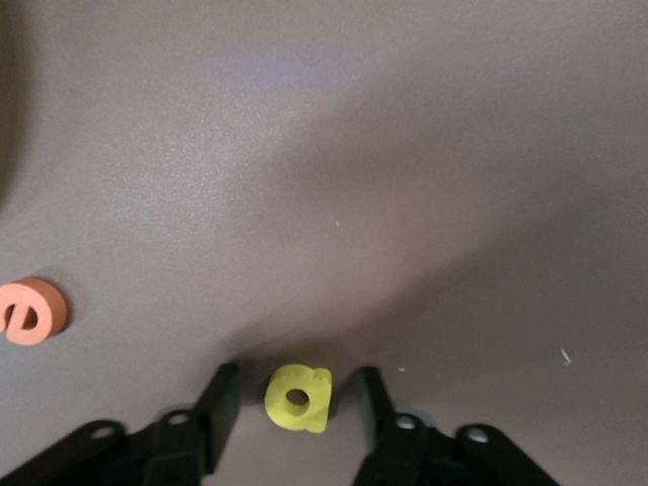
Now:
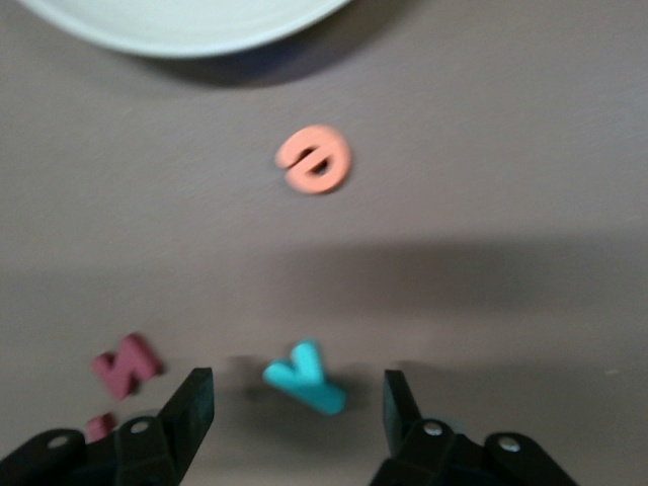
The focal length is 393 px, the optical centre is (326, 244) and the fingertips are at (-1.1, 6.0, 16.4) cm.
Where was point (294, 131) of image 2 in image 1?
out of view
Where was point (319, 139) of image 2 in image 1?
[11, 296]
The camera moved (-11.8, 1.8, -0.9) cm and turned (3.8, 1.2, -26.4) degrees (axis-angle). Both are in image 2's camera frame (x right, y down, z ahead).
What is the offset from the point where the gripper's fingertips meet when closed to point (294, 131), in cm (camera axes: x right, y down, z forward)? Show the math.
In image 1: out of view, so can't triangulate
Depth by eye ≈ 16.1 cm
Right of the camera = (x − centre x) × depth ÷ focal length = (294 − 326) × 16.1 ÷ 393 = -1.3 cm
Down from the camera = (y − centre y) × depth ÷ focal length = (131 − 244) × 16.1 ÷ 393 = -4.6 cm
Offset = (right, down, depth) − fingertips = (-1.3, -4.6, 16.1) − (-1.1, 6.0, 16.4) = (-0.2, -10.6, -0.3) cm
Between the fingers? no
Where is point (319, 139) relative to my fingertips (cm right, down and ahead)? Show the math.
In image 1: (11, 296)
Lens distortion: small
Without the rotation = (11, 296) rotated by (-3.8, -1.2, 26.4) degrees = (2, 172)
Parallax in x = 2 − 319 = -317 px
Pixels from centre = 2 − 326 = -324 px
Depth = (focal length × move right − pixels from centre × move ahead) ÷ parallax = (393 × (-11.8) − (-324) × (-0.9)) ÷ (-317) = (-4637.4 − 291.6) ÷ (-317) = -4929 ÷ (-317) = 15.5 cm
Right of the camera = (x − centre x) × depth ÷ focal length = (319 − 326) × 15.5 ÷ 393 = -0.3 cm
Down from the camera = (y − centre y) × depth ÷ focal length = (139 − 244) × 15.5 ÷ 393 = -4.1 cm
Offset = (right, down, depth) − fingertips = (-0.3, -4.1, 15.5) − (-1.1, 6.0, 16.4) = (0.8, -10.1, -0.9) cm
Between the fingers? no
